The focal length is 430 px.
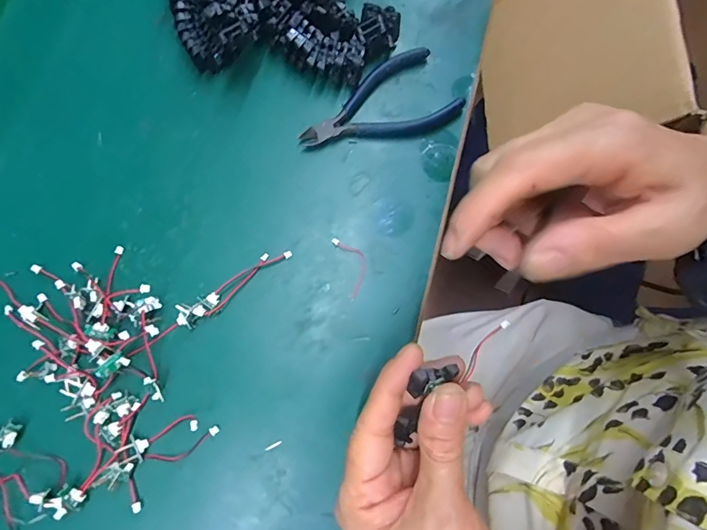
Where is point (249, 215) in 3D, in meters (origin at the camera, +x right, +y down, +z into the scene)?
(-0.069, -0.033, 0.285)

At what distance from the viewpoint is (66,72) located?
311 mm

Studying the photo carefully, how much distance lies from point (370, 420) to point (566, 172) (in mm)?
141

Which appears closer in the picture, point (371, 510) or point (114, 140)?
point (371, 510)

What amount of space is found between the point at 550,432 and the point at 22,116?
444mm

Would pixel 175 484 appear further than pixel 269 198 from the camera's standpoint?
No

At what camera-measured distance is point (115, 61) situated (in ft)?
1.034

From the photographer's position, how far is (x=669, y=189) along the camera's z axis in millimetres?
176

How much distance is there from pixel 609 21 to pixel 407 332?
1.414ft

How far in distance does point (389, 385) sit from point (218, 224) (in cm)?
15.5

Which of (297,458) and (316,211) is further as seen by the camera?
(316,211)

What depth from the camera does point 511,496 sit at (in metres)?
0.323

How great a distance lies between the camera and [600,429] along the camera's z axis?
0.993ft

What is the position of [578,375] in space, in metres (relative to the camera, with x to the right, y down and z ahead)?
(0.182, 0.089, 0.346)

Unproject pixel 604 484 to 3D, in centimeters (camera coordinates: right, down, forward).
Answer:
(15.9, 14.0, 27.2)

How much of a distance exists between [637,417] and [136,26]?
0.453 meters

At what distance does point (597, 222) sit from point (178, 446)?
0.810 ft

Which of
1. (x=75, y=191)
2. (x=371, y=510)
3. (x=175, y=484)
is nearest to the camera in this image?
(x=371, y=510)

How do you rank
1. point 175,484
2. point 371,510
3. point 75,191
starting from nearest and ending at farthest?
point 371,510, point 175,484, point 75,191

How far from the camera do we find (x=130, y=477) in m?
0.243

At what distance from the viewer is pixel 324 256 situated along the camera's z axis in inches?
11.19

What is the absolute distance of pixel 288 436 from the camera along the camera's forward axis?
257 millimetres

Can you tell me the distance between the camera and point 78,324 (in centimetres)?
25.4
